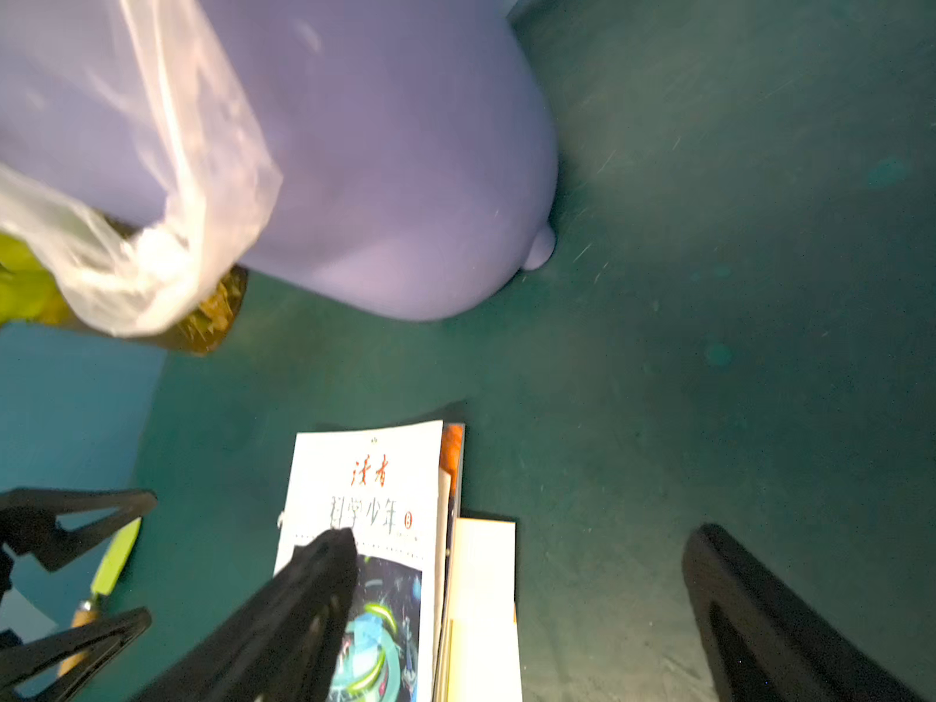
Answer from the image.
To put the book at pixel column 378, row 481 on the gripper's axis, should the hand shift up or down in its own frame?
down
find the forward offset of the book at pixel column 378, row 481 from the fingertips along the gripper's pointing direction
approx. 17.0 centimetres
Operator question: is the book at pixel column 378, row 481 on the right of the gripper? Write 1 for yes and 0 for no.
0
